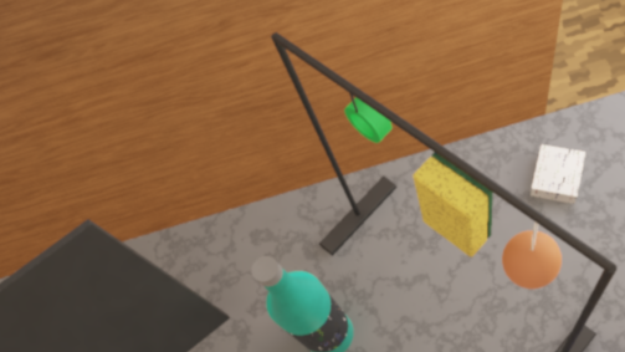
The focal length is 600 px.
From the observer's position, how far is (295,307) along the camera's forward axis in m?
0.729

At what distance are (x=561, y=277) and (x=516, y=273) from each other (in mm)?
383

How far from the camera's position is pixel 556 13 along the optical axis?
131.9cm

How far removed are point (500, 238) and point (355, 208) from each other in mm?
237

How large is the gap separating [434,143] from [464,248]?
0.119 metres

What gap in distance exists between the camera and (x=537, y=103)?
1606 millimetres

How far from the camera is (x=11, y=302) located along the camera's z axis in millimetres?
608

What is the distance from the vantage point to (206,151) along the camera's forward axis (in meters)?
1.525

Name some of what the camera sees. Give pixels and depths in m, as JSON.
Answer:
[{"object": "sponge", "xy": [454, 204], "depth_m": 0.508}, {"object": "bottle", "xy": [305, 309], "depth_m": 0.736}]

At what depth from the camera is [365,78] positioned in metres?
1.399

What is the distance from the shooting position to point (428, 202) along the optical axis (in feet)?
1.818

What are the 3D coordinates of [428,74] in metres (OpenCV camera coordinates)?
(0.273, -0.240, 1.421)

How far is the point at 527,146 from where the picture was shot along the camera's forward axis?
98.9cm

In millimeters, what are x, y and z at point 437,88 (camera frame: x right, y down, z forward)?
(309, -214, 1475)
